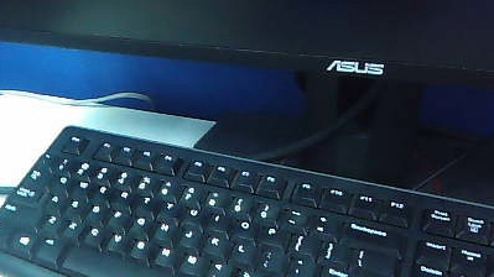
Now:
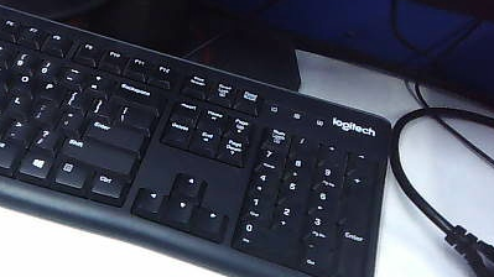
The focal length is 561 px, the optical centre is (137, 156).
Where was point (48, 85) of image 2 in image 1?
[271, 230]
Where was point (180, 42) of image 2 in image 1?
[405, 172]
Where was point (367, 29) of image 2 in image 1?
out of view
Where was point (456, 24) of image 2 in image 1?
out of view
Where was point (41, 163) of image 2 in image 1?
out of view
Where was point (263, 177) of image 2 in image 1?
out of view
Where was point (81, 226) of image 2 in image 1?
out of view
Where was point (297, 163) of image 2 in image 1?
out of view
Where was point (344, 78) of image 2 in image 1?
out of view
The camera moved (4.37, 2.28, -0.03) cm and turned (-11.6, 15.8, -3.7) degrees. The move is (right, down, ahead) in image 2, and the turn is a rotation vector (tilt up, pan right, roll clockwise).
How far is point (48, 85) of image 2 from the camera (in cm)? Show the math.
Same point in image 1: (271, 230)
Lens distortion: small
Without the rotation = (271, 230) rotated by (11.6, -15.8, 3.7) degrees = (112, 118)
Parallax in x = 112 - 48 = 64 px
Pixels from centre = 112 - 137 = -25 px
Depth = (focal length * move right - pixels from centre * move ahead) / parallax = (561 * 4.37 - (-25) * (-0.03)) / 64 = (2451.57 - 0.75) / 64 = 2450.82 / 64 = 38.3 cm
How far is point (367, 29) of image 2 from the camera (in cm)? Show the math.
Same point in image 1: out of view, so can't triangulate
Depth by eye: about 48.2 cm
